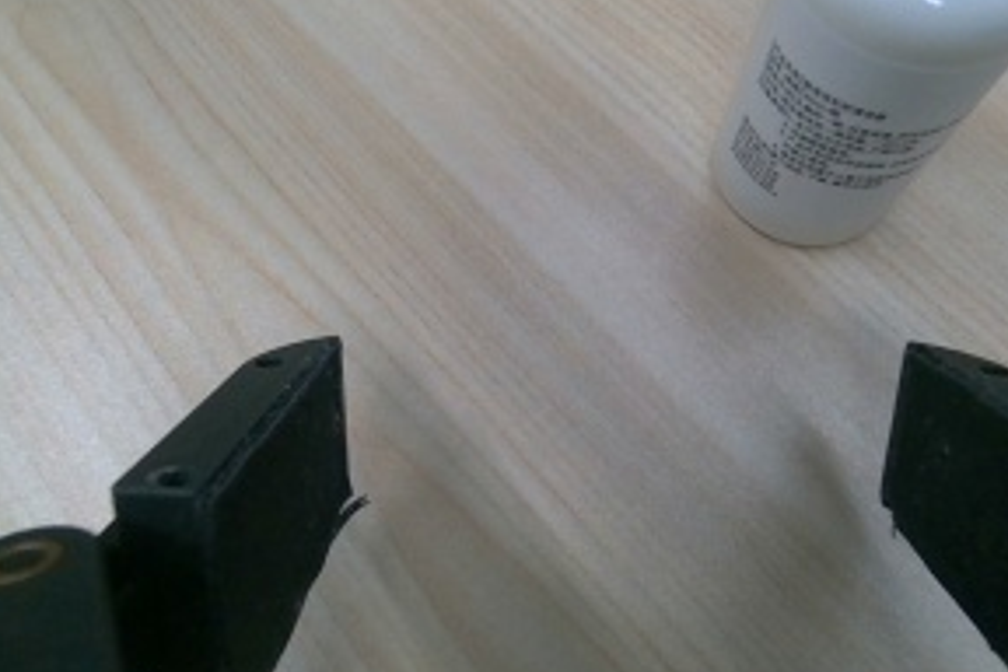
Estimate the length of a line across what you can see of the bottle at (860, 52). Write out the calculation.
Physical span ≈ 2.7 cm
Opposite edges: (759, 18), (981, 93)
Span in the image = √((981 − 759)² + (93 − 18)²) = 234 px
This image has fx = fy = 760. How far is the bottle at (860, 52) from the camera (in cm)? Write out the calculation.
Depth = focal length × physical span / span in the image = 760 × 2.7 / 234 = 8.8 cm
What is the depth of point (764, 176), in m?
0.11
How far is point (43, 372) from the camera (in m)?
0.12
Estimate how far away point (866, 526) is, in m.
0.11
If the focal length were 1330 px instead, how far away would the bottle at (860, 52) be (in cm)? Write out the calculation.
Depth = focal length × physical span / span in the image = 1330 × 2.7 / 234 = 15.3 cm
